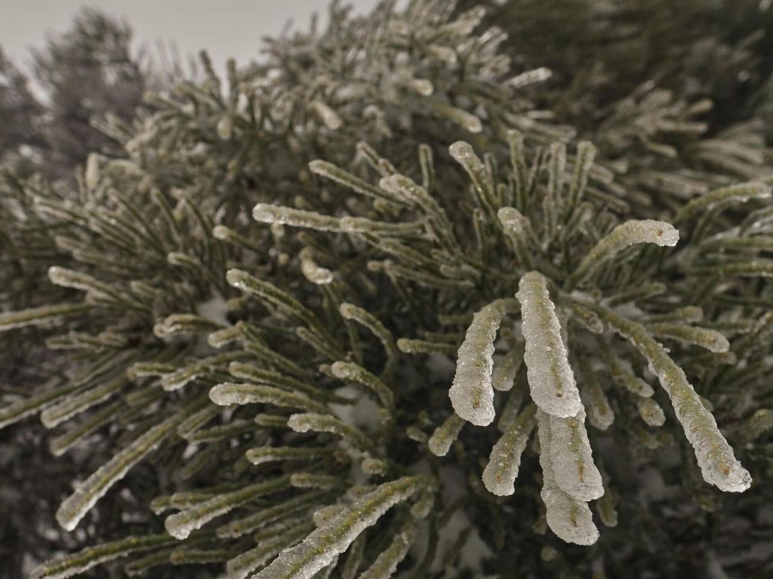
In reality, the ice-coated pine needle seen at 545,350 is 0.7 cm wide.
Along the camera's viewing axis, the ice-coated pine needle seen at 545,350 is 12.9 cm out.
